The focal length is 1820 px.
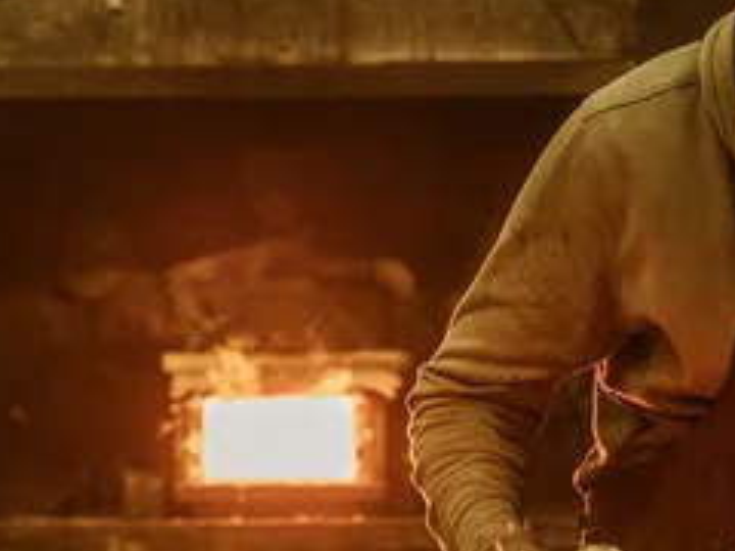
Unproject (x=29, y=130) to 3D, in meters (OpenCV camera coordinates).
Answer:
(-1.02, -0.44, 5.45)

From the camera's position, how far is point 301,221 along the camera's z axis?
17.8 feet

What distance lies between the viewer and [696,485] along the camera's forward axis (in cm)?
308

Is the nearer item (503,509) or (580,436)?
(503,509)

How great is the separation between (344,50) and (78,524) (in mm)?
1419

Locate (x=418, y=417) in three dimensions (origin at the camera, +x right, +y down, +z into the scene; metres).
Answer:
(0.09, 0.25, 3.19)

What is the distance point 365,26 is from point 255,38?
292 mm

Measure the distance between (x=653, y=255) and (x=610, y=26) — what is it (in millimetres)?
2245

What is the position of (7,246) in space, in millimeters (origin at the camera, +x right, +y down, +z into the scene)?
(-1088, -88, 5457)

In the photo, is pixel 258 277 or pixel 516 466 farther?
pixel 258 277

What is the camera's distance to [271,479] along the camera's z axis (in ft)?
15.7

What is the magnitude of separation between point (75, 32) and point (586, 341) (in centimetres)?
212

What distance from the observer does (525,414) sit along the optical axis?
3.19 m

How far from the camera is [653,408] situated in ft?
10.1

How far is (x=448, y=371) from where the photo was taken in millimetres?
3165

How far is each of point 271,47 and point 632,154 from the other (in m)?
1.93

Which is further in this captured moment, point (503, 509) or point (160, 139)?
point (160, 139)

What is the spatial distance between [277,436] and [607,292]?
1.85 meters

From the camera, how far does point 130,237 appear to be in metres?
5.42

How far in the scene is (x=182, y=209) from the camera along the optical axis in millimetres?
5447

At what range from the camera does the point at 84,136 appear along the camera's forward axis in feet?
17.9
